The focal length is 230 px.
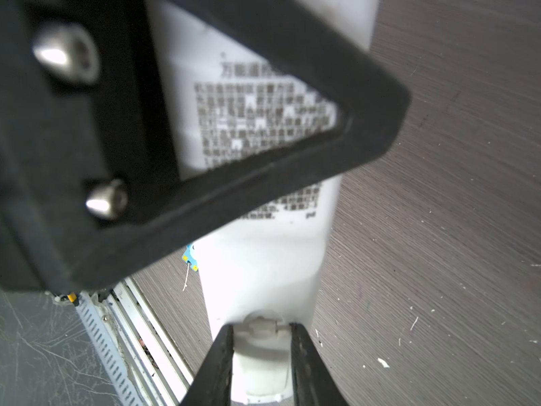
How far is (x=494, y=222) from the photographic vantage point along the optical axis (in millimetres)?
266

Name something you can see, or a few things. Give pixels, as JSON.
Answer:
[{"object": "screws", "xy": [66, 49]}]

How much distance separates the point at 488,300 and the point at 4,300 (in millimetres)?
909

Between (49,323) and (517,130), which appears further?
(49,323)

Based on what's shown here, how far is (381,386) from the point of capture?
26.7 centimetres

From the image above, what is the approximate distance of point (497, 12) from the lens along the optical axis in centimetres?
30.8

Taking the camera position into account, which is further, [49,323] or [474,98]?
[49,323]

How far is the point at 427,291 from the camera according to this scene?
272 millimetres

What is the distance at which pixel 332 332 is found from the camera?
0.962ft

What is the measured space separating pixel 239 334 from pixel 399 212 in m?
0.274

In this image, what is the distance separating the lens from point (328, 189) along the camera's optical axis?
0.066m

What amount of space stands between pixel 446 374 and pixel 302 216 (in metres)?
0.311

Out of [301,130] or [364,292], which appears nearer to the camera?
[301,130]

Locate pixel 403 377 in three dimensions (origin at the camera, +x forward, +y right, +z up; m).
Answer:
(0.263, 0.152, -0.187)

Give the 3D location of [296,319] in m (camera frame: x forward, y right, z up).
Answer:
(0.094, 0.010, -0.045)

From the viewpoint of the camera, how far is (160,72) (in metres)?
0.049

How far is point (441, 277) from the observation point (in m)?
0.271

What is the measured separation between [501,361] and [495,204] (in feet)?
0.511
